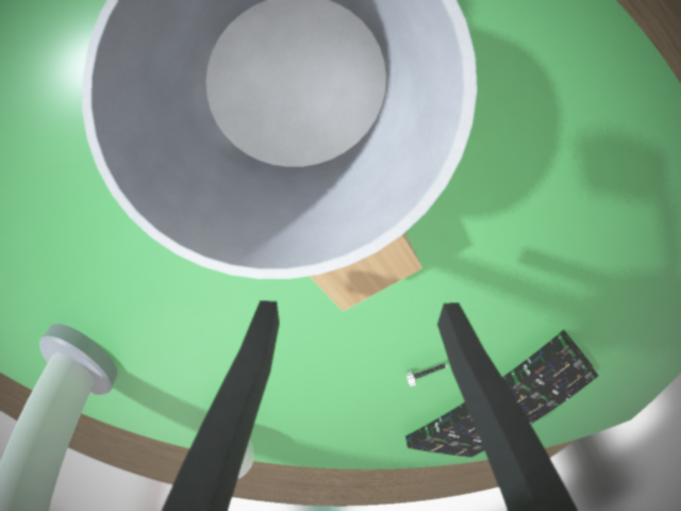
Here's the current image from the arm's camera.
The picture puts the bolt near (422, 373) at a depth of 24.7 cm.
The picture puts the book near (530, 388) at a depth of 27.2 cm.
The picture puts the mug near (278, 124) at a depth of 13.8 cm.
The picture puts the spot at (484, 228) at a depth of 18.1 cm.
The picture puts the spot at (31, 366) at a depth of 25.3 cm.
